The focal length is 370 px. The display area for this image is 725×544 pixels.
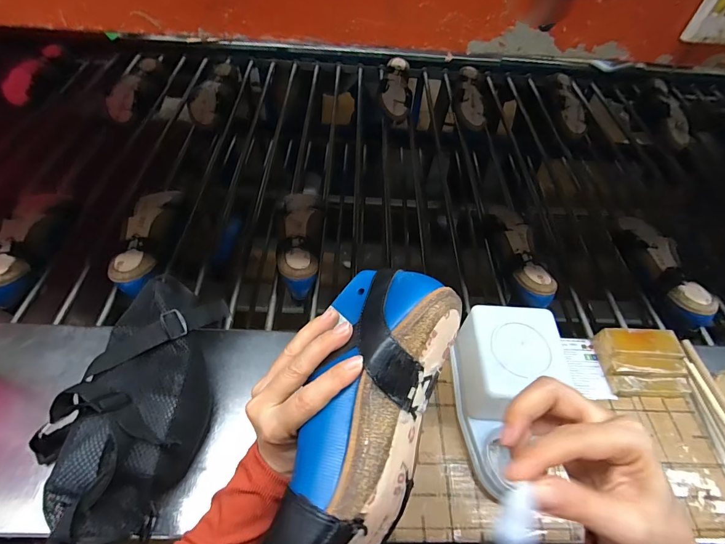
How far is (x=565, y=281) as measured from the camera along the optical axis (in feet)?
3.857

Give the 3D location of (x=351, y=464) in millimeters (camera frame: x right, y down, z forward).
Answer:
(-6, 111, 211)

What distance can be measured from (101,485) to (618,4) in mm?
531

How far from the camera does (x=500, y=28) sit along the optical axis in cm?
23.8

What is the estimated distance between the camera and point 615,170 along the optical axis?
1.057 metres

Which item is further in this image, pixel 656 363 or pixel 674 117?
pixel 674 117

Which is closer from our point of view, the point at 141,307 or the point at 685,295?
the point at 141,307

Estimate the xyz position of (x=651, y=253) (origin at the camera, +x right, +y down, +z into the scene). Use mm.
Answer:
(502, -32, 636)

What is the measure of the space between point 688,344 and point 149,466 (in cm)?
69.9

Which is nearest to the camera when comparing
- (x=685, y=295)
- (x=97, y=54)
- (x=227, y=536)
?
(x=227, y=536)

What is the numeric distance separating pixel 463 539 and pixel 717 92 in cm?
151.8

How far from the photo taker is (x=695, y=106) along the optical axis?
116.9 cm

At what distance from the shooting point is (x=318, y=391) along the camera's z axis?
23.4cm

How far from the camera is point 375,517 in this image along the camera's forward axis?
22.0 cm

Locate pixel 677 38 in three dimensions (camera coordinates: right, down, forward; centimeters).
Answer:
(20.5, -15.2, 23.9)

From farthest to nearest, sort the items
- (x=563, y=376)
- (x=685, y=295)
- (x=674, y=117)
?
1. (x=674, y=117)
2. (x=685, y=295)
3. (x=563, y=376)

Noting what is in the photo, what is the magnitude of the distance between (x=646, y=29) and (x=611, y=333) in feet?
1.243

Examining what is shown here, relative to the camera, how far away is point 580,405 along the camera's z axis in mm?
222

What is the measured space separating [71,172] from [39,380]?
19.67 inches

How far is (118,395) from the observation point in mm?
358

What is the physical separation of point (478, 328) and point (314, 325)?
0.217 meters

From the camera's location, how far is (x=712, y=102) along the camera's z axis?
1147 millimetres

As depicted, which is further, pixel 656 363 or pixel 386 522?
pixel 656 363
